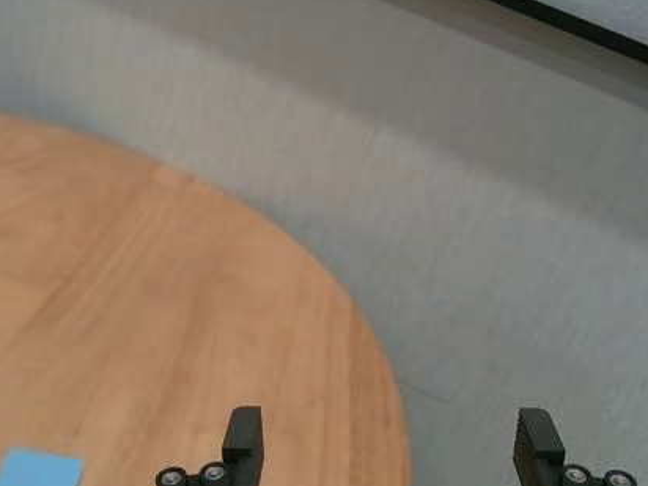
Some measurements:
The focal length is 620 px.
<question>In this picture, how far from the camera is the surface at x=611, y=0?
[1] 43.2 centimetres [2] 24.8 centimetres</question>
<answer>1</answer>
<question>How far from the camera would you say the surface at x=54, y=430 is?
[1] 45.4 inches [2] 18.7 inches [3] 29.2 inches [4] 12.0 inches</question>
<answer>4</answer>
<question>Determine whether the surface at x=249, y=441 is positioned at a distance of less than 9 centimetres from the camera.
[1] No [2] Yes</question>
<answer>1</answer>
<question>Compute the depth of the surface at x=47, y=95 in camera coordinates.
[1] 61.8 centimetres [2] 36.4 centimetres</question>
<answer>1</answer>
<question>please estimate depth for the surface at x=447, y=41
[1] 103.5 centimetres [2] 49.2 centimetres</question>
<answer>2</answer>
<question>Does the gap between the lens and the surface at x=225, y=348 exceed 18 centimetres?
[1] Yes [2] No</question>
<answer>1</answer>
